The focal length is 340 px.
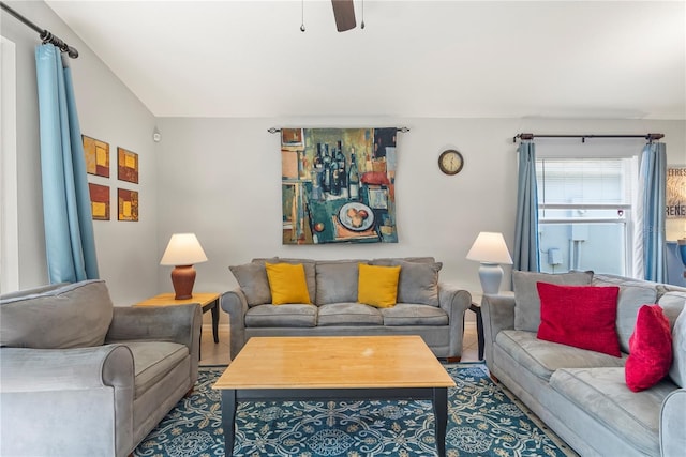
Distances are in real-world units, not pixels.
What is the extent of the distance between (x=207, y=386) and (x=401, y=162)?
2963 mm

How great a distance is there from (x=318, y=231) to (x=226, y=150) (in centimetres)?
142

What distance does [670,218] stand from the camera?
4.01m

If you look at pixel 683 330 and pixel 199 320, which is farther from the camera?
pixel 199 320

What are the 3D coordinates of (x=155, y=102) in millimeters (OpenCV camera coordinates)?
(-1982, -1340, 3625)

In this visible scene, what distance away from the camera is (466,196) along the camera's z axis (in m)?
4.03

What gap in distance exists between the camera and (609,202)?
4109 millimetres

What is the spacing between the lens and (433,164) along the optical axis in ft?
13.2

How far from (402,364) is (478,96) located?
295 centimetres

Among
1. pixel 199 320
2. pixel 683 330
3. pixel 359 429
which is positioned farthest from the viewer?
pixel 199 320

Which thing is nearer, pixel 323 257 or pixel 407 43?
pixel 407 43

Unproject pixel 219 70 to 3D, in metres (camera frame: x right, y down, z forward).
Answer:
(-1.15, -1.47, 3.17)

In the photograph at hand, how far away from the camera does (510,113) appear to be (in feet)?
12.9

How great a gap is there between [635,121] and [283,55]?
4.13m

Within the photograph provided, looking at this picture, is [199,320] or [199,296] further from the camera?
[199,296]

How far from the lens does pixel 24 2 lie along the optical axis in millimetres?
2146

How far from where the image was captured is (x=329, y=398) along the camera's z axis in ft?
5.64

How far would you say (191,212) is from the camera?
3928 mm

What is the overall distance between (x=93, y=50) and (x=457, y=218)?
3.84 m

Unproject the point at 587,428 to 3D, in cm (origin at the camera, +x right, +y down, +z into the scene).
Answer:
(114, 93, 159)

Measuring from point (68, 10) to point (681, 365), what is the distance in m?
4.16

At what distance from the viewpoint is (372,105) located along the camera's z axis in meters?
3.74

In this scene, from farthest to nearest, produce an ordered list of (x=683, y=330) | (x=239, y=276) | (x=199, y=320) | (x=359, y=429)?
(x=239, y=276) > (x=199, y=320) > (x=359, y=429) > (x=683, y=330)
